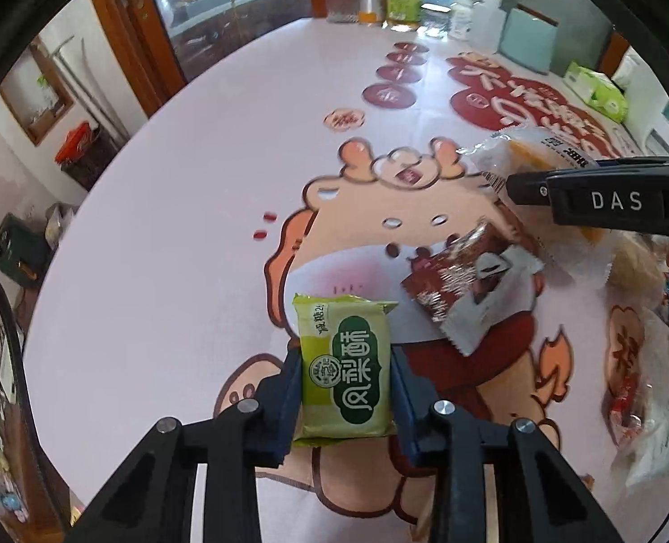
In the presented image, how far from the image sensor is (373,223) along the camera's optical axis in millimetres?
170

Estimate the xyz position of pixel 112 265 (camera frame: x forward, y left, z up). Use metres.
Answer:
(0.174, 0.183, 0.008)

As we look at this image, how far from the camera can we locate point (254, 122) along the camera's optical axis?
230mm

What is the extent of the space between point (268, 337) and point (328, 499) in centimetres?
9.4

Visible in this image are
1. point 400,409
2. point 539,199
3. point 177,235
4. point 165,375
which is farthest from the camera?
point 177,235

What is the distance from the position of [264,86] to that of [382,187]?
21.6cm

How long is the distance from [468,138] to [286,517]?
12.11 inches

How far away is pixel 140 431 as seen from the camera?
4.72 inches

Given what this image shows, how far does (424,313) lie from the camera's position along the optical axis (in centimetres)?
14.3

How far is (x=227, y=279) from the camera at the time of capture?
160mm

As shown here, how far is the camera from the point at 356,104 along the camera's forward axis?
0.762 ft

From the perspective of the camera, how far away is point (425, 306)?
0.455ft

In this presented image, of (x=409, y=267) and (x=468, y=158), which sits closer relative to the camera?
(x=409, y=267)

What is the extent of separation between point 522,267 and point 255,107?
277 millimetres

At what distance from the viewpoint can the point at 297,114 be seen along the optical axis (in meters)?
0.230

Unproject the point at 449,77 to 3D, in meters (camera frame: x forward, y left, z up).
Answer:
(0.265, -0.143, 0.249)

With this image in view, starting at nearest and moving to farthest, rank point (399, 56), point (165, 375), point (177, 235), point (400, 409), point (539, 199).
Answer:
point (400, 409)
point (539, 199)
point (165, 375)
point (177, 235)
point (399, 56)

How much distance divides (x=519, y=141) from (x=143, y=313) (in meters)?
0.259

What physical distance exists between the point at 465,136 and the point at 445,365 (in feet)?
0.648

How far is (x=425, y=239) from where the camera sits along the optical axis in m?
0.163

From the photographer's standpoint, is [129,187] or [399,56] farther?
[399,56]

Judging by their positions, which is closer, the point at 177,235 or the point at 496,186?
the point at 496,186

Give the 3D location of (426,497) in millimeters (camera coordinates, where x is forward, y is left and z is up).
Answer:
(100, -47, -115)
